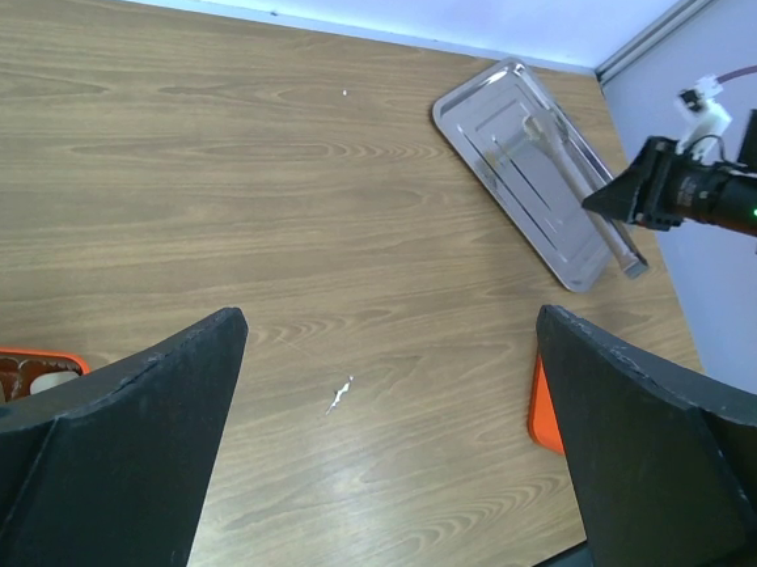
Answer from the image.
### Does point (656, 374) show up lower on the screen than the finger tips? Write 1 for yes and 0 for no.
1

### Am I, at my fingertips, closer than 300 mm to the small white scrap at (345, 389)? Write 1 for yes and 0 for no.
0

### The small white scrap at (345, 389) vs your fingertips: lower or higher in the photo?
lower

